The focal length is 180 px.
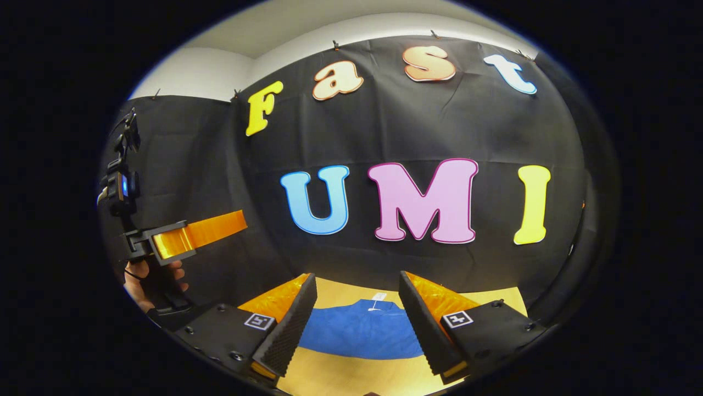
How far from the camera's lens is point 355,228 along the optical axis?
68.7cm

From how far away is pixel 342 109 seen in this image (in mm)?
619

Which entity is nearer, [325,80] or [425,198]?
[425,198]

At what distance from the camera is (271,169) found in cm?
79.5

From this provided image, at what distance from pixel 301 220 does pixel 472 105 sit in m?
0.893

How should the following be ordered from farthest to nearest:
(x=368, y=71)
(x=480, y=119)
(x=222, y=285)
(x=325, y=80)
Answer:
(x=222, y=285)
(x=325, y=80)
(x=368, y=71)
(x=480, y=119)

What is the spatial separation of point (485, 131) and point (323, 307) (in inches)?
39.64

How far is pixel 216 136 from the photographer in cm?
75.5

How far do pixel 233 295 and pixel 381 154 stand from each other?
48.77 inches

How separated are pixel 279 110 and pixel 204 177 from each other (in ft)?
1.757

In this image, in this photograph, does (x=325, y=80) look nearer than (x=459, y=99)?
No

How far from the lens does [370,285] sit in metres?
0.750

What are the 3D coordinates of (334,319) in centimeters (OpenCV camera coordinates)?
(-7.1, 51.4, 53.3)

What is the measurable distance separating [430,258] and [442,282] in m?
0.164

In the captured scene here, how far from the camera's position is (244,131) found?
2.766ft

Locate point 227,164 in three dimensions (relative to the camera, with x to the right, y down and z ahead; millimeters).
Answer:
(-745, -252, 820)

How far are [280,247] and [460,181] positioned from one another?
0.935m

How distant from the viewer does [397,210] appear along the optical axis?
59.3 centimetres

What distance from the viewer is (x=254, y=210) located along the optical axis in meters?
0.901

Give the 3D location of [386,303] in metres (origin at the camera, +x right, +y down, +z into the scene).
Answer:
(0.141, 0.480, 0.610)

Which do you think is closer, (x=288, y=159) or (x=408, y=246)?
(x=408, y=246)

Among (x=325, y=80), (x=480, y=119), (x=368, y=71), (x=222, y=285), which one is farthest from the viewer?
(x=222, y=285)

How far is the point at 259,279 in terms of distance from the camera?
798 millimetres
